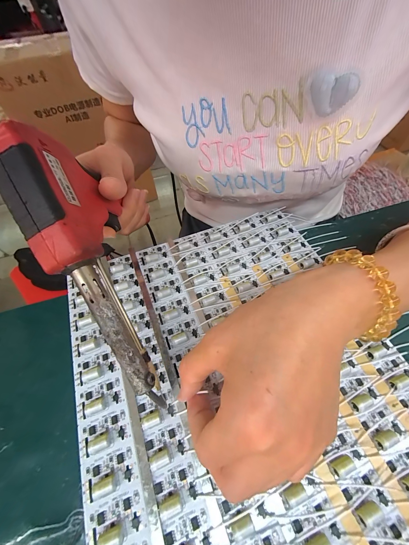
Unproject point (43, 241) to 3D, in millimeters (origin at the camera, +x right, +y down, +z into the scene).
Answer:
(-86, -16, 115)

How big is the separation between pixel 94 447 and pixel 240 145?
0.256 metres

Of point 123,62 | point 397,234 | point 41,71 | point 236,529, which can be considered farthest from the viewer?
point 41,71

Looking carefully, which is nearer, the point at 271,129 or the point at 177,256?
the point at 271,129

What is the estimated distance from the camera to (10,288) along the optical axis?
1.144 meters

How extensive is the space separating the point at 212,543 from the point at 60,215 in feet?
0.660

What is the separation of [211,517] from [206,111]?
0.289m

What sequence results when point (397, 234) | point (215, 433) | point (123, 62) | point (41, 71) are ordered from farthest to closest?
1. point (41, 71)
2. point (123, 62)
3. point (397, 234)
4. point (215, 433)

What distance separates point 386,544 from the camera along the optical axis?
12.1 cm

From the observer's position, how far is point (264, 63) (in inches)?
6.08

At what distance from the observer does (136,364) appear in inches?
5.14

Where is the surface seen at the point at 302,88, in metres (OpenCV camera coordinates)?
(0.070, -0.133, 0.155)

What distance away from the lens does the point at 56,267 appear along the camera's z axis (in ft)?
0.390

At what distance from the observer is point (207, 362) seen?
0.121 metres

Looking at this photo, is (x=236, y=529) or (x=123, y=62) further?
(x=123, y=62)

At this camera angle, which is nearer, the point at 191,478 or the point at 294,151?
the point at 191,478

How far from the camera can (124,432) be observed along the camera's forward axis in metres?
0.149

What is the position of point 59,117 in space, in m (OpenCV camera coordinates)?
(-0.576, -0.615, 0.853)

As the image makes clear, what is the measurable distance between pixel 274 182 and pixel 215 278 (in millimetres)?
111

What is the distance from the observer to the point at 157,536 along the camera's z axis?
123mm

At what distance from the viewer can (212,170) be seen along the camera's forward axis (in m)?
0.215

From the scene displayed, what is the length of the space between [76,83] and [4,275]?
3.243 feet

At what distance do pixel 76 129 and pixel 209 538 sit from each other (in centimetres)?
120.8
